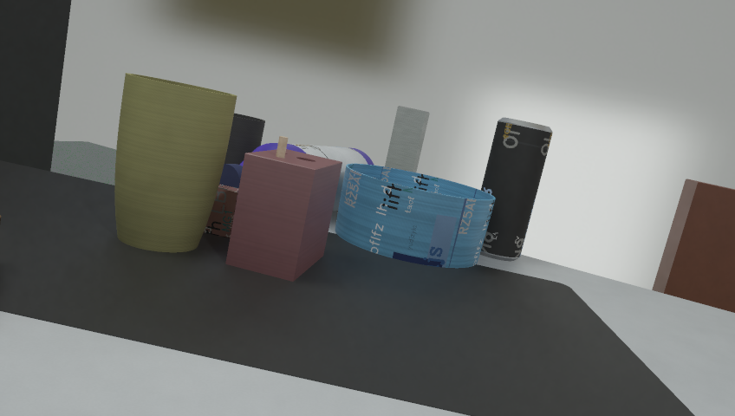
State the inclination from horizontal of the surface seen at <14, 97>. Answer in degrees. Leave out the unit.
90
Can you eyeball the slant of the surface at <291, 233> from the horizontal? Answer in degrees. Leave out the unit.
90
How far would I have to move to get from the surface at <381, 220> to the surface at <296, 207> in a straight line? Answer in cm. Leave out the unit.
13.4
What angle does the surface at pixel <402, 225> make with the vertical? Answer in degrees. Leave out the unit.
2
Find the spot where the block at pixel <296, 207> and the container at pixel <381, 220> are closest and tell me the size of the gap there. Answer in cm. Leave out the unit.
5.6
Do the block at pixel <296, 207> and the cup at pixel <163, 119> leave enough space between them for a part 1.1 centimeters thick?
yes
